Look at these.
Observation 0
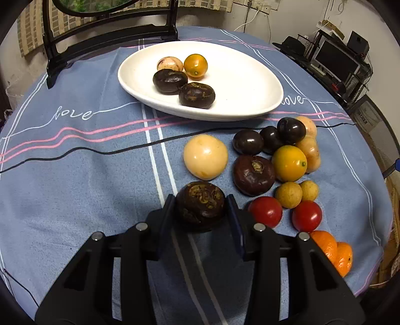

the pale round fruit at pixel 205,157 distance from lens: 121 mm.
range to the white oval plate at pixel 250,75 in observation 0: 246 mm.
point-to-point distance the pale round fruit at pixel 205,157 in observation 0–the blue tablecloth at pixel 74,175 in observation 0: 130 mm.
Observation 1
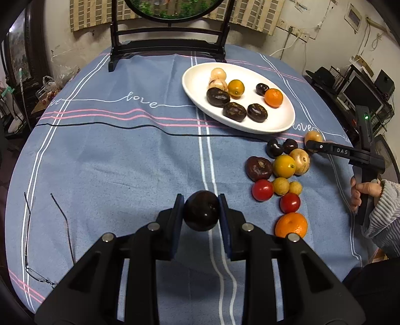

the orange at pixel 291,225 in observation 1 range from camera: 153 mm.
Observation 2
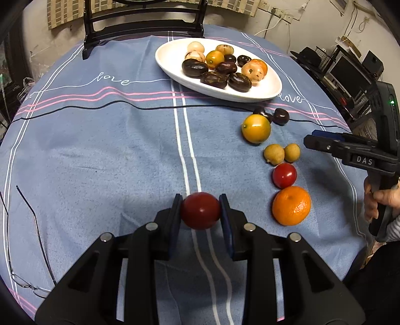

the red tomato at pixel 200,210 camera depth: 101 mm.
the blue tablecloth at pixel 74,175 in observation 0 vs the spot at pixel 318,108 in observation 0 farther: The spot at pixel 318,108 in observation 0.
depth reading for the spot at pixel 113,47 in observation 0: 289 mm.
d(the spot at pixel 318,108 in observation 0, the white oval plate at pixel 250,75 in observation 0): 164 mm.
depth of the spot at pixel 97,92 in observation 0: 185 mm.
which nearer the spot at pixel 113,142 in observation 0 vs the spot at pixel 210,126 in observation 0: The spot at pixel 113,142 in observation 0.
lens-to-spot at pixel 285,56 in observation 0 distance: 395 mm.
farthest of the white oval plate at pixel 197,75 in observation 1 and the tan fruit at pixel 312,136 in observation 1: The white oval plate.
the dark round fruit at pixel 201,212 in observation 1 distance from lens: 104 mm.
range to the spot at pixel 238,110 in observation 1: 250 mm.
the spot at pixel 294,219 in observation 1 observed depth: 158 mm.
